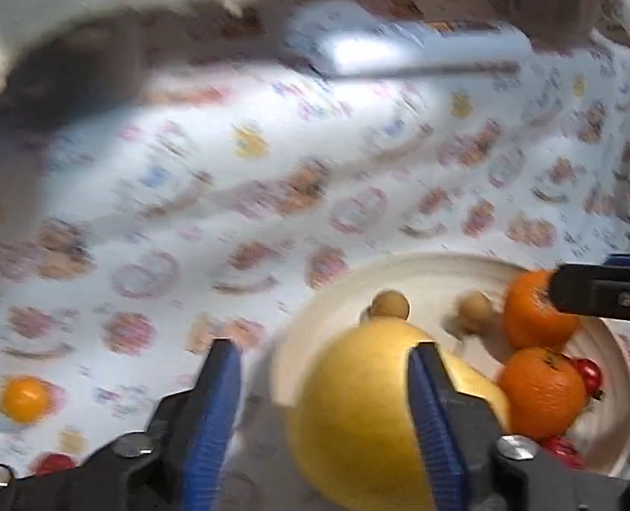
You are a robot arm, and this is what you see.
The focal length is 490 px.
How much farther than the point at (106, 215) is the point at (121, 304) from the camera? In inches, please. The gap is 1.4 in.
closer to camera: the point at (452, 265) or the plate located at (612, 443)? The plate located at (612, 443), it seems.
How far from the plate located at (612, 443) is the point at (121, 304)? In inches, please. Looks like 10.6 in.
